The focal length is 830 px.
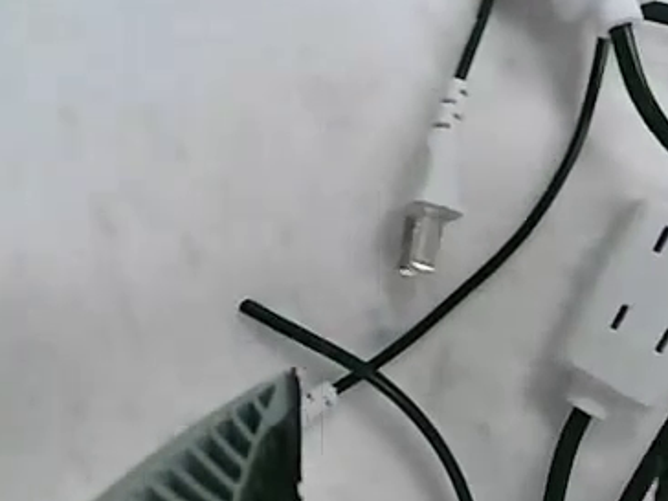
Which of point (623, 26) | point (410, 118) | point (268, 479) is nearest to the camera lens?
point (268, 479)

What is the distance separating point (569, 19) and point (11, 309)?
6.69 inches

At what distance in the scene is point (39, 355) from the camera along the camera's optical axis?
9.11 inches

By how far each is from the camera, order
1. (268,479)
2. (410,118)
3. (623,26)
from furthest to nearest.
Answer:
(410,118)
(623,26)
(268,479)

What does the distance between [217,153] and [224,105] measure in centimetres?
1.3

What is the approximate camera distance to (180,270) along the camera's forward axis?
0.752ft

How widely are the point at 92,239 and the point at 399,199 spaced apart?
0.281 ft

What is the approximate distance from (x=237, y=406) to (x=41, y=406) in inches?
5.28

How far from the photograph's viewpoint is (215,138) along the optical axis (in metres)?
0.230

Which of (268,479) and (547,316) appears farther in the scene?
(547,316)

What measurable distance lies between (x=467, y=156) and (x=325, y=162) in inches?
1.52

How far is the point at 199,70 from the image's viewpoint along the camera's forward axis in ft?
0.761

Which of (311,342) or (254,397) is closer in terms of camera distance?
(254,397)

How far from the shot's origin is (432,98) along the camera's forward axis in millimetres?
225

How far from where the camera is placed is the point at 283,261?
0.744 feet

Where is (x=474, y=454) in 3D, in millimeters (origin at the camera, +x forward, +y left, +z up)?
(219, -37, -54)

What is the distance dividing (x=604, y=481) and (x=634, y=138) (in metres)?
0.091

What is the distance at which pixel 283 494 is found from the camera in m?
0.114

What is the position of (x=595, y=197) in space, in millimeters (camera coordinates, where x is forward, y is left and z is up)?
(220, -70, 14)

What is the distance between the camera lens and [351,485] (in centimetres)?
22.2

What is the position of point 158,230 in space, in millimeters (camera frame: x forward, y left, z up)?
(230, 48, 6)

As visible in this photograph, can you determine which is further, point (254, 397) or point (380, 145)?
point (380, 145)

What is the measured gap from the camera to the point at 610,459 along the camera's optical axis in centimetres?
21.6
